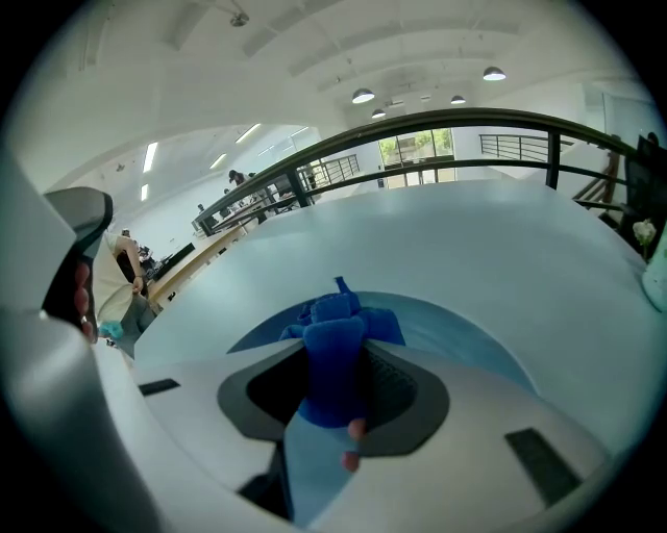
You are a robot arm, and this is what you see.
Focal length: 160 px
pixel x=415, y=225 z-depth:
282 millimeters.
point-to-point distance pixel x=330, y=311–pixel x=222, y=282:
375 millimeters.
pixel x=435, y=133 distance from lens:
4583 millimeters.
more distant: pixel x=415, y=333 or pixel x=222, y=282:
Pixel x=222, y=282.
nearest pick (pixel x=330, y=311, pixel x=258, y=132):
Pixel x=330, y=311.
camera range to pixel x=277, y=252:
381 millimeters.
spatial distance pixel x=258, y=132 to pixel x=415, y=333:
6484 millimeters.
